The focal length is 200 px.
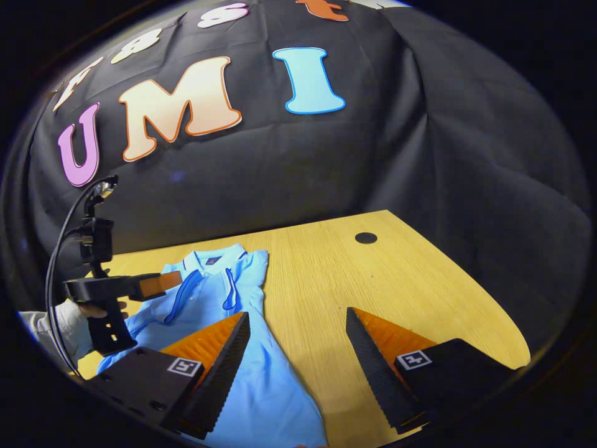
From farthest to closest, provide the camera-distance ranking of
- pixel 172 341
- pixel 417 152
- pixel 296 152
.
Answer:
1. pixel 417 152
2. pixel 296 152
3. pixel 172 341

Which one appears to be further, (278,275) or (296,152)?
(296,152)

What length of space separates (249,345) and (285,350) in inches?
2.19

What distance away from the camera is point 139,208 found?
0.469 m

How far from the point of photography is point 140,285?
0.201 m

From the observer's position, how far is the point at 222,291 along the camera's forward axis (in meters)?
0.347

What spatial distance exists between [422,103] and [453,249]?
2.135 ft

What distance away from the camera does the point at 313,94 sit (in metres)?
0.427

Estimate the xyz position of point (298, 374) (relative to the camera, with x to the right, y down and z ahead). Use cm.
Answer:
(0.1, 22.3, 18.9)

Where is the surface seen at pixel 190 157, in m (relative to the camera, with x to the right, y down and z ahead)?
(-0.281, -0.201, 0.438)

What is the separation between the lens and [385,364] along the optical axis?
0.065m

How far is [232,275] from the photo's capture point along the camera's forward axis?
0.388 m

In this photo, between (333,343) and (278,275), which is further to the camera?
(278,275)

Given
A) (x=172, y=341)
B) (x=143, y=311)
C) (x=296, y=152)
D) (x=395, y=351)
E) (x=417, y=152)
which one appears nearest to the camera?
(x=395, y=351)

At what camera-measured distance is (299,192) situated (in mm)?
545

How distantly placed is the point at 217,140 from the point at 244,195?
0.613 feet

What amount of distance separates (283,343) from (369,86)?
29.01 inches

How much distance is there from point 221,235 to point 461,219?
33.14 inches

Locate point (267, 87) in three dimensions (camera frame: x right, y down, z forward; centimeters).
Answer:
(-8.1, -41.1, 40.3)

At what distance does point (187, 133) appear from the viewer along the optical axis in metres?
0.405

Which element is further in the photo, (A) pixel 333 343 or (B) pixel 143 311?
(B) pixel 143 311

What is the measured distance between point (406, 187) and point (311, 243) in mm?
414

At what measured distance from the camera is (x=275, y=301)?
1.063 feet
